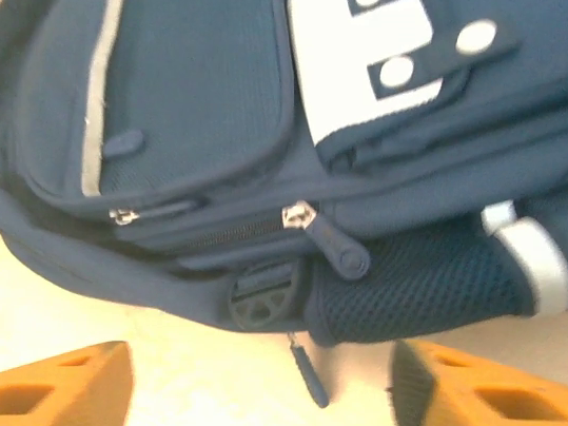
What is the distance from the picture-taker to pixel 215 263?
186 mm

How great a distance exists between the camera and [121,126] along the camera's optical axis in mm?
217

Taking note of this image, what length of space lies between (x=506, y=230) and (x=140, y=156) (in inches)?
6.37

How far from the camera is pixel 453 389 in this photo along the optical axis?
2.80 inches

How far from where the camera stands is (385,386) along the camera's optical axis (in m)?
0.190

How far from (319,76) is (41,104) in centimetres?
16.1

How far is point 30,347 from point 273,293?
0.608ft

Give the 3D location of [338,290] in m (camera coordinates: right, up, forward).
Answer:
(0.020, -0.029, 0.156)

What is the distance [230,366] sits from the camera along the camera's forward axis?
212mm

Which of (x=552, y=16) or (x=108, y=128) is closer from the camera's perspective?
(x=552, y=16)

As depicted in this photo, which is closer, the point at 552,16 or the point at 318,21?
the point at 552,16

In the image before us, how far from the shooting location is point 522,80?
0.163m

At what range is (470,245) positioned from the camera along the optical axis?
0.146m

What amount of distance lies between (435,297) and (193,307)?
9.5 cm

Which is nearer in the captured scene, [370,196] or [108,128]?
[370,196]

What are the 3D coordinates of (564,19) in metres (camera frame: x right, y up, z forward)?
(0.109, 0.075, 0.167)

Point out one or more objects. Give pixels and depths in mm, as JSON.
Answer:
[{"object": "buckle", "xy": [266, 295], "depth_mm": 159}]

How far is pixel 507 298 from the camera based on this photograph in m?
0.134
